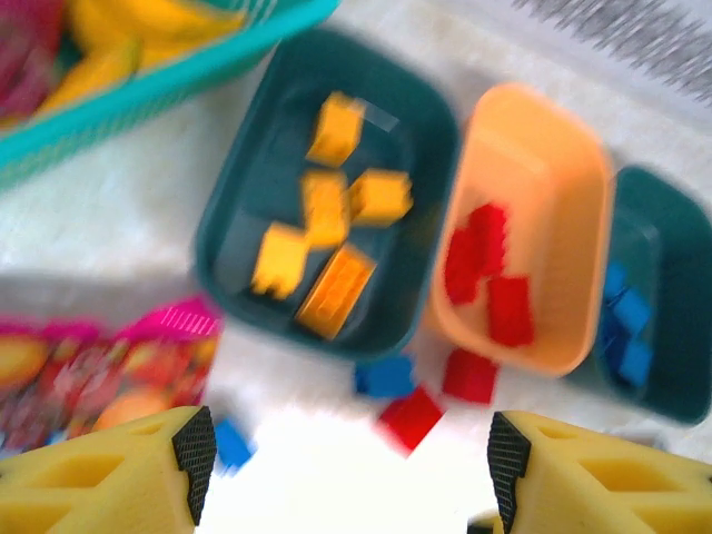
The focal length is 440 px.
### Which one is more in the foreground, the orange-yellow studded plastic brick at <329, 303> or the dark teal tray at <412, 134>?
the orange-yellow studded plastic brick

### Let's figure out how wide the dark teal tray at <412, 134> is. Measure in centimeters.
16.3 centimeters

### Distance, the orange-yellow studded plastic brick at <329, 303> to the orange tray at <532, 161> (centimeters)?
28.6 centimeters

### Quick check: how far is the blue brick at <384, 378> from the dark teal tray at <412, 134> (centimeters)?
21.9 centimeters

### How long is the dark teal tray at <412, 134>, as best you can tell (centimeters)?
24.0 centimeters

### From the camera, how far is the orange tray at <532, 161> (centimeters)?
46.6 centimeters

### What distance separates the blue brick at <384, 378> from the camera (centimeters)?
33.5 centimeters

